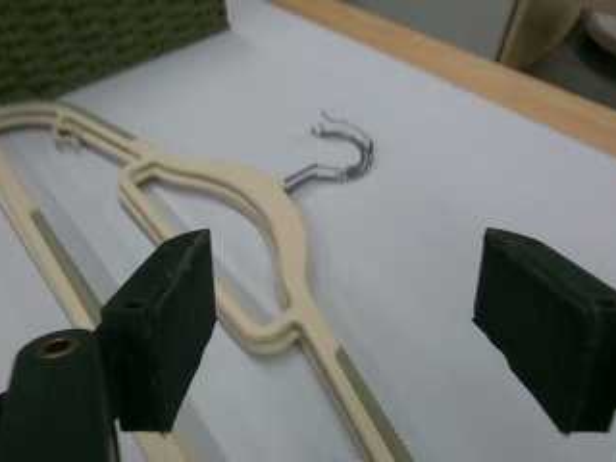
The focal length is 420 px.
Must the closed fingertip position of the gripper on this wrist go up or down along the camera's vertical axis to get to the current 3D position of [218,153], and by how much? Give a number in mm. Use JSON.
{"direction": "up", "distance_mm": 61}

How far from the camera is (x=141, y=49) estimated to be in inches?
14.47

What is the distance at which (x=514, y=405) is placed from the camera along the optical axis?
0.595 ft

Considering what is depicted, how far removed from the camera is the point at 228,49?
39.2cm

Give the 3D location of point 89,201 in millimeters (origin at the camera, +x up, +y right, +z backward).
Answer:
(19, -139, -266)

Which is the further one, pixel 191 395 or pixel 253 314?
pixel 253 314

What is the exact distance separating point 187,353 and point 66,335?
0.074ft

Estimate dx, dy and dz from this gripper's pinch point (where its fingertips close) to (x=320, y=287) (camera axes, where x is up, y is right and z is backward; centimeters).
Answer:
(-2.4, -0.3, -11.0)

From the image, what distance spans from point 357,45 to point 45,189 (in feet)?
0.95

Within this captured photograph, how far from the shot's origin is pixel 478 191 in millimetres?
265

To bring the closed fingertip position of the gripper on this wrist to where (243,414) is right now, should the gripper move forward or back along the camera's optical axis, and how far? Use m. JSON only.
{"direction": "forward", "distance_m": 0.068}

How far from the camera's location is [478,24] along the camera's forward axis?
1310 mm

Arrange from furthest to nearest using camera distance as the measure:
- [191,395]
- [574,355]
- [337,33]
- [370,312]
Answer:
[337,33]
[370,312]
[191,395]
[574,355]

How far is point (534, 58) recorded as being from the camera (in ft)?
4.92

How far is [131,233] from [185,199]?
39 mm

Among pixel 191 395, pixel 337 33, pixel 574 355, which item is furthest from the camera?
pixel 337 33

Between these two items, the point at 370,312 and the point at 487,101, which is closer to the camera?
the point at 370,312

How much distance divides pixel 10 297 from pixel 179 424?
12.1 cm

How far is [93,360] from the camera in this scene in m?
0.06

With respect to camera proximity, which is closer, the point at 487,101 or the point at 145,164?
the point at 145,164

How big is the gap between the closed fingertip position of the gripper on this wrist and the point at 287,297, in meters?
0.11

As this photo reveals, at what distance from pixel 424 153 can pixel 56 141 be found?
26.6 centimetres

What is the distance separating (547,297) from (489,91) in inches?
13.61

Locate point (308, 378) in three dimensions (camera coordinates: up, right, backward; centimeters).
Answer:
(-6.7, 0.0, -19.1)

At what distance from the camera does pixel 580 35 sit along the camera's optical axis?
5.416 feet

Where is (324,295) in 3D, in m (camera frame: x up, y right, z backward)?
(-0.034, 0.009, -0.218)

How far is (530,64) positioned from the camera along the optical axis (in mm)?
1513
